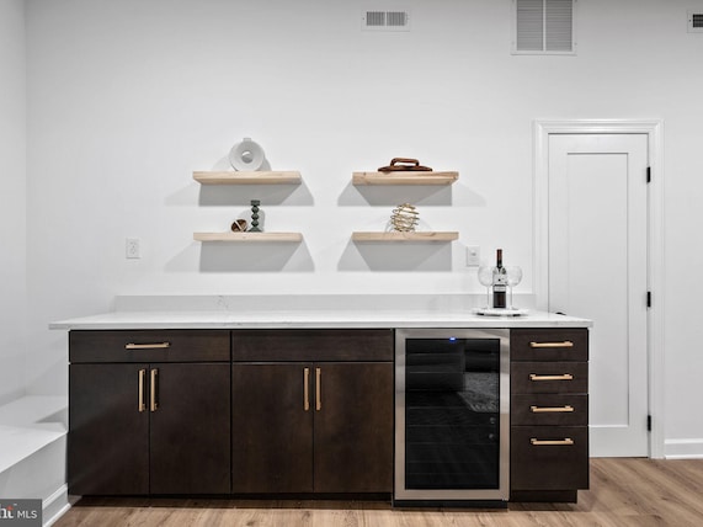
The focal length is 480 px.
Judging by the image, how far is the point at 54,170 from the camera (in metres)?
2.92

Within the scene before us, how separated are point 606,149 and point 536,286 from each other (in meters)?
0.94

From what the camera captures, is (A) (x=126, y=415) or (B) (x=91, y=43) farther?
(B) (x=91, y=43)

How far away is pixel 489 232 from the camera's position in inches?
116

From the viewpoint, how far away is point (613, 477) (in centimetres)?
266

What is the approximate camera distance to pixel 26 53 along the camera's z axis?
292cm

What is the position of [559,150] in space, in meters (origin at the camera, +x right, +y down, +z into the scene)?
(1.27, -0.69, 2.95)

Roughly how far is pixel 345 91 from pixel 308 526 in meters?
2.37

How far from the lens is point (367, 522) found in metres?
2.18

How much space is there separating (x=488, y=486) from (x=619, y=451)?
1.17 meters

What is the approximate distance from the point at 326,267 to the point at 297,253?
0.66 ft

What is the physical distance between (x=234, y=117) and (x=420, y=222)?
1.30 metres

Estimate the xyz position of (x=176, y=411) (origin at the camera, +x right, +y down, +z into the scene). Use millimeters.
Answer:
(-831, 705, 2290)

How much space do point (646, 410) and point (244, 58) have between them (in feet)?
10.7

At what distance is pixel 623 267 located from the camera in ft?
9.64

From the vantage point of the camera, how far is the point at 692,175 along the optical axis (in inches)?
117

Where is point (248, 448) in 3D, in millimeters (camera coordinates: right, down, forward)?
(-491, 880, 2290)

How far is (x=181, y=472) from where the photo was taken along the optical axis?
228 centimetres

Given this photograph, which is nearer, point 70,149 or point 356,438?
point 356,438

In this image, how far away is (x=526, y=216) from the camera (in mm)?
2943
